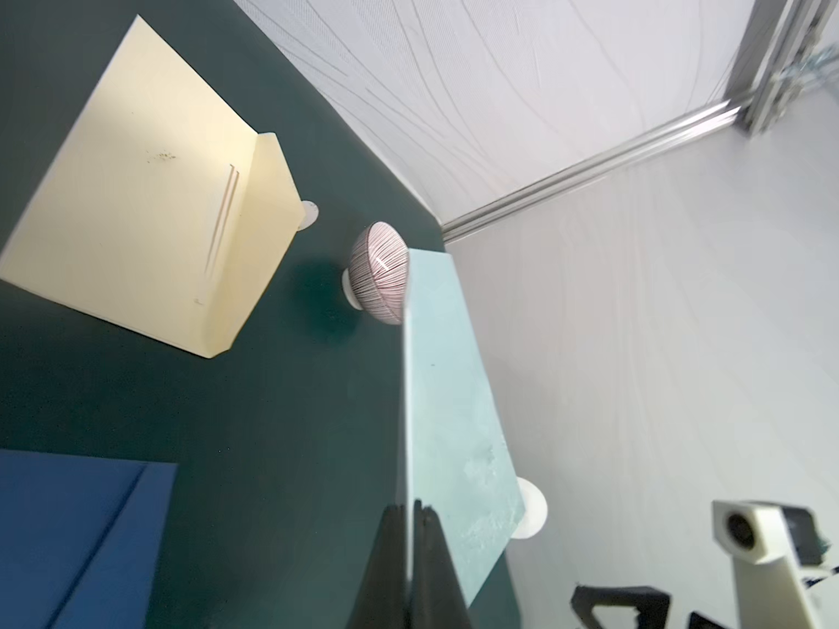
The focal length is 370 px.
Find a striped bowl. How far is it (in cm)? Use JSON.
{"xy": [386, 267], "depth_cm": 45.9}
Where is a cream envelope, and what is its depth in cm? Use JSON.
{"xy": [162, 216], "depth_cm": 24.8}
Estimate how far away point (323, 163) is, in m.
0.45
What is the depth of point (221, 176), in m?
0.30
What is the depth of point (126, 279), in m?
0.22
